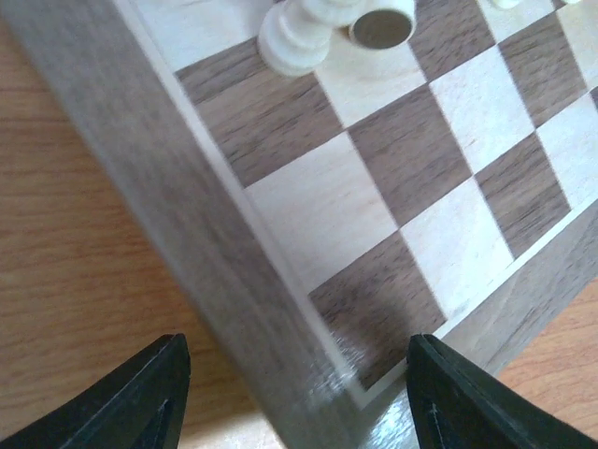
Q: Answer this for the image: pixel (96, 73) closer to the camera than pixel (554, 238)? (yes/no)
A: Yes.
Q: If I'm looking through this camera, how far away is pixel (282, 101)?
A: 10.6 cm.
Q: Between pixel (256, 64) and pixel (541, 406), what's closest to the camera?
A: Pixel (256, 64).
Q: In this image, is pixel (14, 383) over 17 cm away from the camera? (yes/no)
A: No.
Q: What's the depth to pixel (122, 30)?
A: 9.0 cm.
Q: Between pixel (96, 73) and pixel (14, 383), how far is it?
A: 7.9 cm.
